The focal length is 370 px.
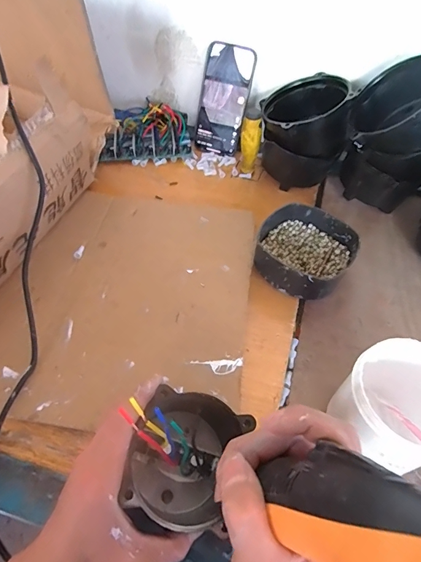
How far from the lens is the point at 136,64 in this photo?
2.171ft

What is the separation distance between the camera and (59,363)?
1.300 feet

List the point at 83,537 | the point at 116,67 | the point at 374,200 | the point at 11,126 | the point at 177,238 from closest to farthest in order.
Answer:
1. the point at 83,537
2. the point at 11,126
3. the point at 177,238
4. the point at 374,200
5. the point at 116,67

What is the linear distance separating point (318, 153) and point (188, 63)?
0.279 meters

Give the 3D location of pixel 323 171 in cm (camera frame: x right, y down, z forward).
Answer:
(17.6, -17.2, 58.2)

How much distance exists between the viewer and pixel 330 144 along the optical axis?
552mm

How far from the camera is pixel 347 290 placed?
0.501 metres

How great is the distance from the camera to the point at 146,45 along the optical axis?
0.634 m

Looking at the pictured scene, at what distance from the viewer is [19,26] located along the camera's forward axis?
47.8 cm

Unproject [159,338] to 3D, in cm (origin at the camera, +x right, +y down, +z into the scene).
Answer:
(-5.8, 6.5, 41.8)

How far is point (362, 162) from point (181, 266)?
0.996 feet

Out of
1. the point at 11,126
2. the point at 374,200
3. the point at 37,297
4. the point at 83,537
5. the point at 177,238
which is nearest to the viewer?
the point at 83,537

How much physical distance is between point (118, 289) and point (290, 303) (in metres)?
0.217

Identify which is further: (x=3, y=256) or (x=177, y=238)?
(x=177, y=238)

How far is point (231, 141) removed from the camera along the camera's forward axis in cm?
64.8

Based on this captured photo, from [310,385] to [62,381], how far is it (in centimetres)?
26.8

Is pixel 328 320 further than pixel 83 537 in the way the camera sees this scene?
Yes

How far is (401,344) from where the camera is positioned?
328mm

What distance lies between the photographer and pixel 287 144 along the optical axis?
1.833ft

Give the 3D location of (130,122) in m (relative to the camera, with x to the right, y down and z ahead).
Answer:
(-0.141, -0.279, 0.654)

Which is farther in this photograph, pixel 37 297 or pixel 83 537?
pixel 37 297

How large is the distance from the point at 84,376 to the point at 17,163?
24.1 centimetres

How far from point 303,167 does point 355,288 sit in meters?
0.209
